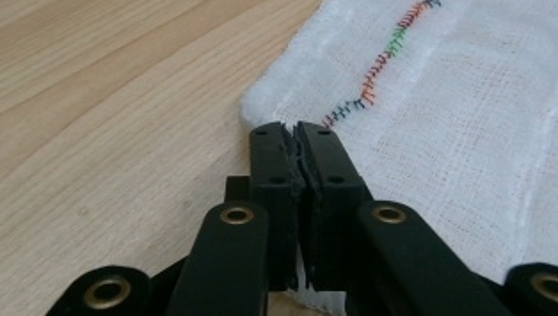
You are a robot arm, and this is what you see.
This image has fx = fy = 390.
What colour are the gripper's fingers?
The gripper's fingers are black.
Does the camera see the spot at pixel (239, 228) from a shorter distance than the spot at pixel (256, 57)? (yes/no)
yes
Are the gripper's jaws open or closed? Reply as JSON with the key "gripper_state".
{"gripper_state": "closed"}
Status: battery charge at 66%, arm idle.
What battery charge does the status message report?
66%
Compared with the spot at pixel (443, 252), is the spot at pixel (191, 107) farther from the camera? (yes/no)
yes
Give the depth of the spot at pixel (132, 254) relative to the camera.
0.098 meters, roughly.
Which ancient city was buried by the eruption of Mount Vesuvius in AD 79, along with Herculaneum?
Pompeii was buried by the eruption along with Herculaneum.
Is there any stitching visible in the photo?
Yes, there is.
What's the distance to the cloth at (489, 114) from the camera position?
Estimated at 0.134 meters.
